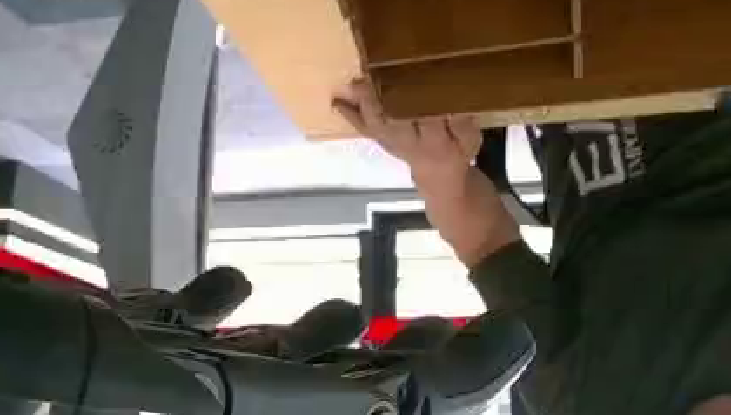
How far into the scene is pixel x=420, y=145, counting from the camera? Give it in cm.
75.1 cm

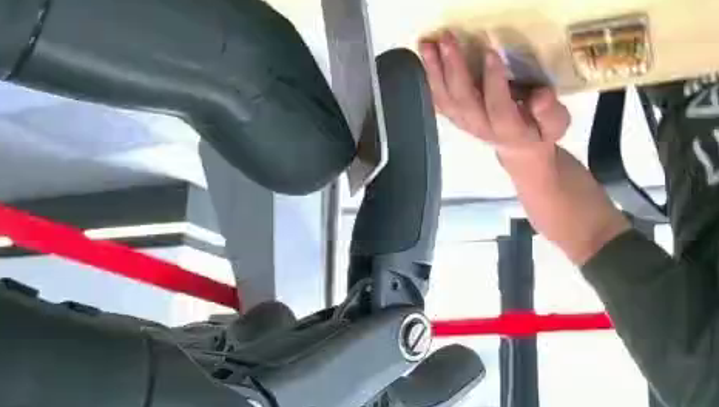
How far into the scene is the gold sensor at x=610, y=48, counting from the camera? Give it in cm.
51.4 cm

